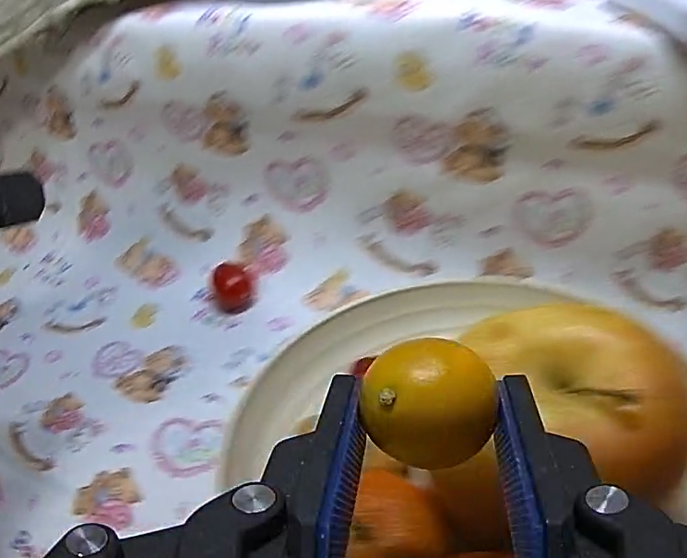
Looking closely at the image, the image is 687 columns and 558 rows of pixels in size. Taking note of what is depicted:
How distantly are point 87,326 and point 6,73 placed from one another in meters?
0.189

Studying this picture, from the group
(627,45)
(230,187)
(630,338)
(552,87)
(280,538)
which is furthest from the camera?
(230,187)

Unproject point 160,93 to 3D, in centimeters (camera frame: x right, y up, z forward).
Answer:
(-10.2, 9.9, 28.7)

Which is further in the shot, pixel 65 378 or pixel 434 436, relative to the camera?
pixel 65 378

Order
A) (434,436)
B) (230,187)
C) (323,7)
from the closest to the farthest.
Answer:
(434,436) → (323,7) → (230,187)

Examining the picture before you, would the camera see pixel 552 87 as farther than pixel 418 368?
Yes

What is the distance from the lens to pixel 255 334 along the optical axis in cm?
28.6

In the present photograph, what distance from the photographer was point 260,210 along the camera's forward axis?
0.315m

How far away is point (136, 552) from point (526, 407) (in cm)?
7.5

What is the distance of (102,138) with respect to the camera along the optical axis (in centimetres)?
32.7

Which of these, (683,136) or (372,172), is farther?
(372,172)

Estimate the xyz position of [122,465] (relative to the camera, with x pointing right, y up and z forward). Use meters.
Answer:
(-0.098, -0.080, 0.224)

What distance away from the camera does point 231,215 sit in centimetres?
32.3

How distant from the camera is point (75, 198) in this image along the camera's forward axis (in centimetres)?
36.0

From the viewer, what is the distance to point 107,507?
206 mm

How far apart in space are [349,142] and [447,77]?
0.061 m

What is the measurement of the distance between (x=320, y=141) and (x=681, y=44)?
0.576ft

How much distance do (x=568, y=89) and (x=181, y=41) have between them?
192 millimetres

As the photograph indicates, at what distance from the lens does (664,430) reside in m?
0.125

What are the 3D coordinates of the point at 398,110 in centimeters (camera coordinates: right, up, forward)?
(2.4, 7.7, 25.0)

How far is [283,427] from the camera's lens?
22.3cm

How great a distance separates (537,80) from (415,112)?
2.28 inches

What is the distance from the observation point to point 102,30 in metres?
0.282
